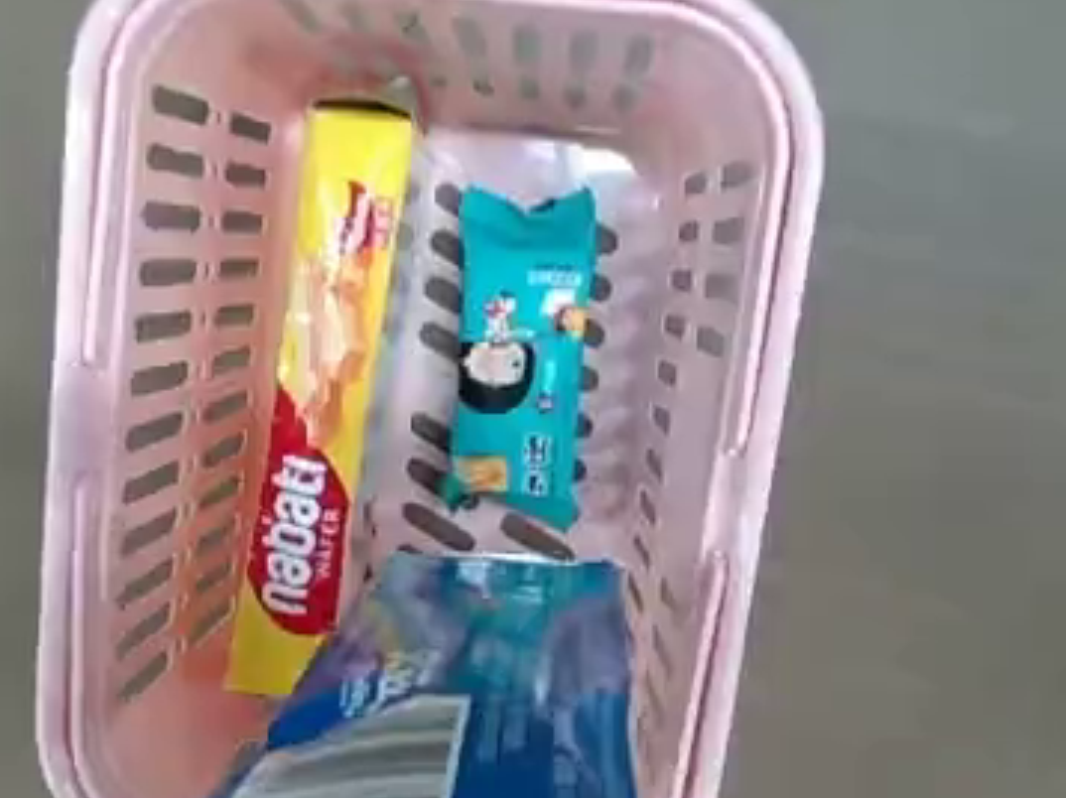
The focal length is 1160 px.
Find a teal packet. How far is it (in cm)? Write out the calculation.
Pixel: (528, 254)
Edges: (512, 504), (528, 210)
Apparent size = √((528 − 512)² + (504 − 210)²) = 294 px
Physical size ≈ 11.0 cm
Depth = focal length × physical size ÷ apparent size = 1160 × 11.0 ÷ 294 = 43.4 cm
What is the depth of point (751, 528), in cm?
31.6
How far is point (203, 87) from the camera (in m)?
0.36
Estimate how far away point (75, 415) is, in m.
0.32
